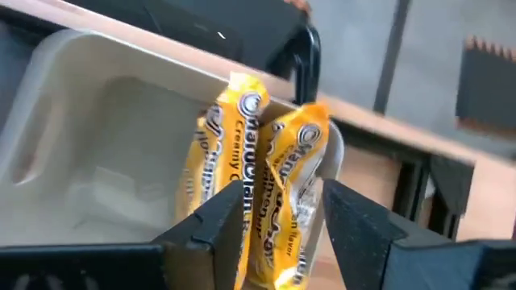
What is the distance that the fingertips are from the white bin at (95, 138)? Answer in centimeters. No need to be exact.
About 20 cm.
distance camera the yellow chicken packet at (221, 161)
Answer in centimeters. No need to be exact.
About 15 cm.
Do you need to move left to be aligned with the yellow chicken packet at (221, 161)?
Yes.
